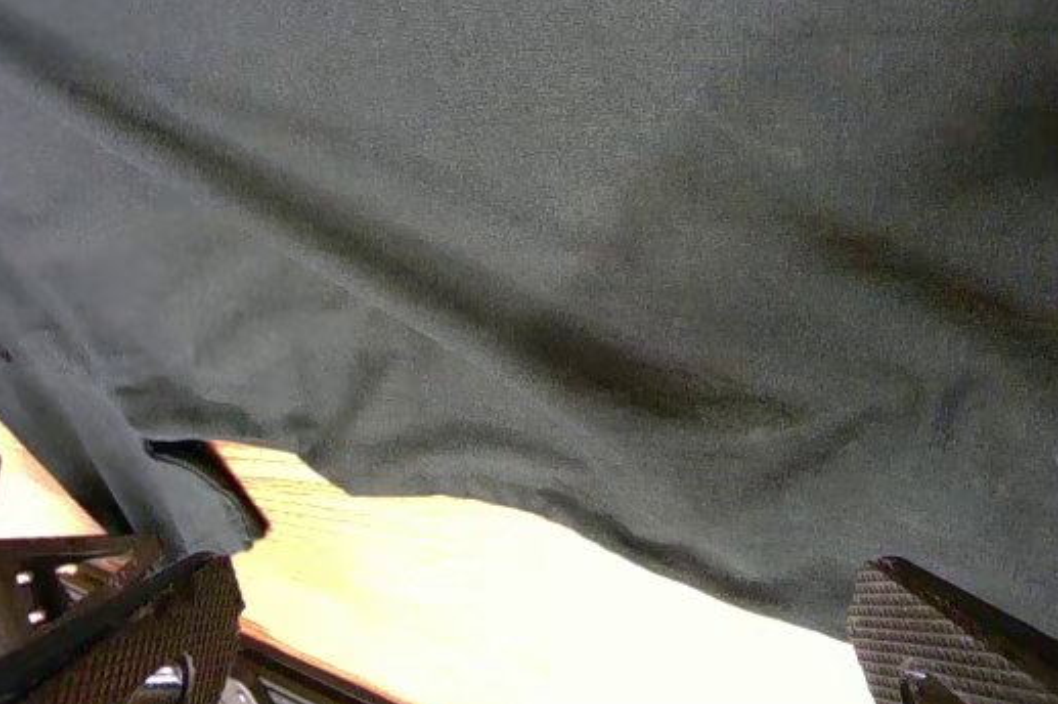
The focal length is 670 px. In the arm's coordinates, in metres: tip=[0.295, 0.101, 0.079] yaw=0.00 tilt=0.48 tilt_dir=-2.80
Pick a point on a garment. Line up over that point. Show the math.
Garment: pixel (698, 267)
Spot straight below the gripper: (709, 310)
Error right in the image ≈ -0.004 m
Error up in the image ≈ 0.011 m
Image right, in the arm's axes = (cos(yaw), sin(yaw)) = (cos(0.00), sin(0.00)) = (1.000, 0.000)
Image up, in the arm's axes = (-sin(yaw), cos(yaw)) = (0.000, 1.000)
Move = error right * image right + error up * image up = -0.004 * (1.000, 0.000) + 0.011 * (0.000, 1.000) = (-0.004, 0.011) m
Target = tip + move = (0.295, 0.101) + (-0.004, 0.011) = (0.291, 0.112) m
Length of the move = sqrt((-0.004)^2 + 0.011^2) = 0.012 m
Already lined up (within 0.02 m)? 0.012 < 0.02, so yes
